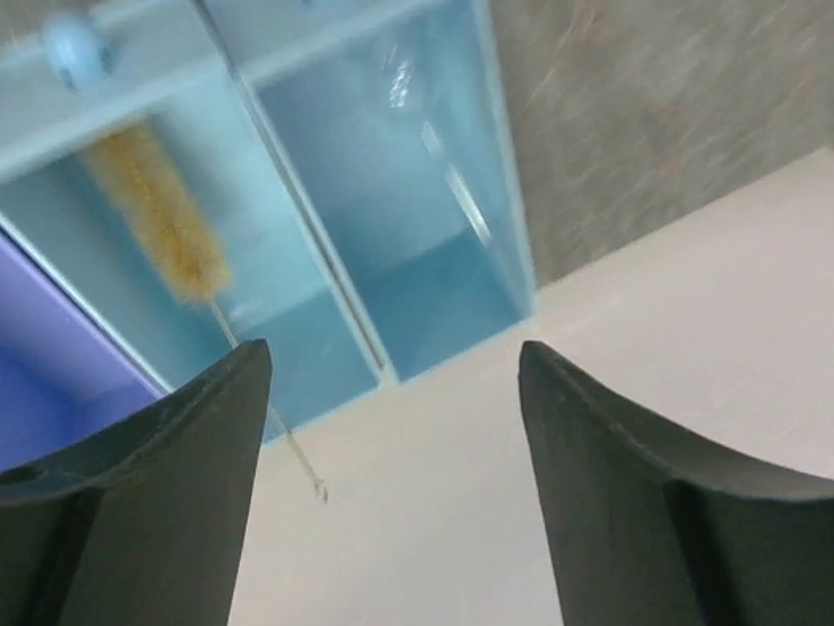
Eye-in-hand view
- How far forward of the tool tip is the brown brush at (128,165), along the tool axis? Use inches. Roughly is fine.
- 4 inches
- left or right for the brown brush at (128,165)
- left
